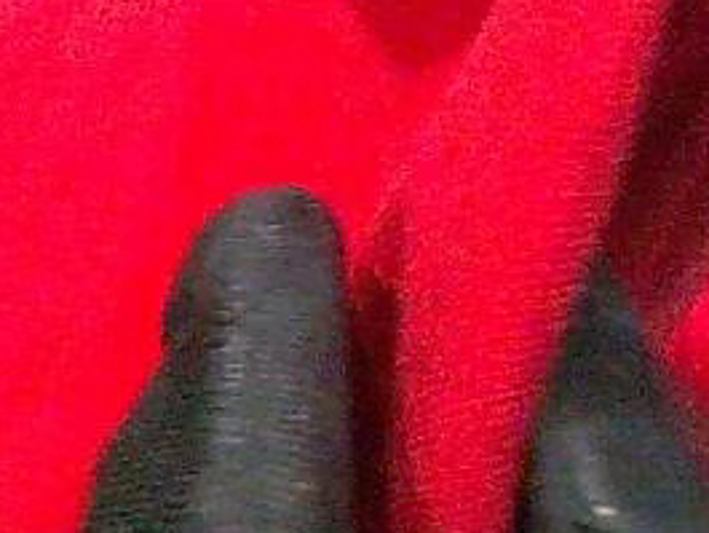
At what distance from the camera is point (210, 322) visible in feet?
0.22

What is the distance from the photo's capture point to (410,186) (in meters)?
0.07

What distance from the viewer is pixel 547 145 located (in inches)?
2.56

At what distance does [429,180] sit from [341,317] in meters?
0.01

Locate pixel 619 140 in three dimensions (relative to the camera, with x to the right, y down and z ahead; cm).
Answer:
(1.5, -0.7, 6.5)

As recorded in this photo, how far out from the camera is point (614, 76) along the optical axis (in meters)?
0.06

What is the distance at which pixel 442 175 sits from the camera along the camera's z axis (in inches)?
2.81

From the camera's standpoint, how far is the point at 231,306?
0.07 meters

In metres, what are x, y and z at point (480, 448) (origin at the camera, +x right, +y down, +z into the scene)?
(0.007, 0.010, 0.062)

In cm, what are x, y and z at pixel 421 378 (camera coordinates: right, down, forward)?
(0.4, 0.7, 6.6)

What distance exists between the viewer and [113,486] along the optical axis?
0.06 metres

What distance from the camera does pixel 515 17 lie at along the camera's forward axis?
7.2cm

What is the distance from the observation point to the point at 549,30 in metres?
0.07

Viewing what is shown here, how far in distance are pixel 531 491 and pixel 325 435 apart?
1.1 cm

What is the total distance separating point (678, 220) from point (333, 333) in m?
0.04
